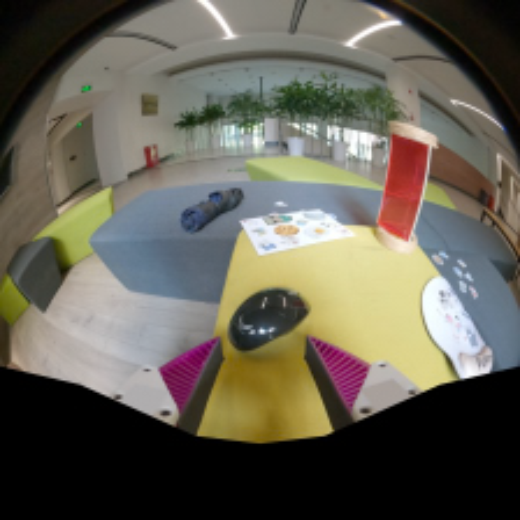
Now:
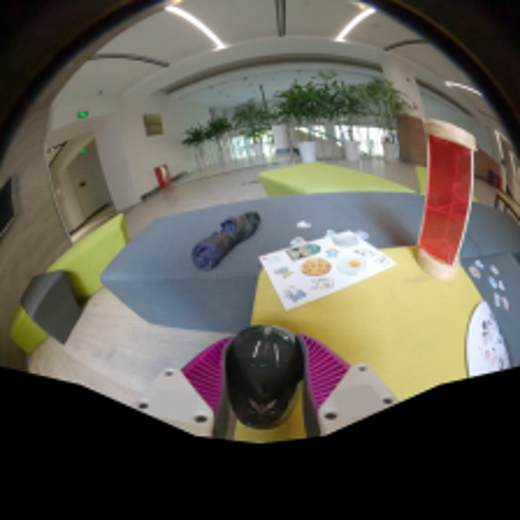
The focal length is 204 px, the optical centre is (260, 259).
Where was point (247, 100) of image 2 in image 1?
[244, 91]
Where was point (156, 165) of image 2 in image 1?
[147, 145]
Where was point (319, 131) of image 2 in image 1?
[310, 129]
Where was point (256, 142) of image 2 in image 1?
[247, 133]
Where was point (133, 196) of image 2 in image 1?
[120, 173]
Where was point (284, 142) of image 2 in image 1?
[274, 136]
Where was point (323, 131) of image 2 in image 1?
[315, 129]
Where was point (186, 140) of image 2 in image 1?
[179, 123]
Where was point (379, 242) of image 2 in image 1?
[344, 221]
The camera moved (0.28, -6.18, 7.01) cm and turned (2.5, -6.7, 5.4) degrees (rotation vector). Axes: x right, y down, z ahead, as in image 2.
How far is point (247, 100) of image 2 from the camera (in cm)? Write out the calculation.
Match in image 1: (244, 91)
Lens distortion: too large to triangulate
Depth by eye ≈ 509.0 cm
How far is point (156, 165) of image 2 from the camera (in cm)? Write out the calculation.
Match in image 1: (147, 145)
Lens distortion: too large to triangulate
Depth by eye ≈ 433.2 cm
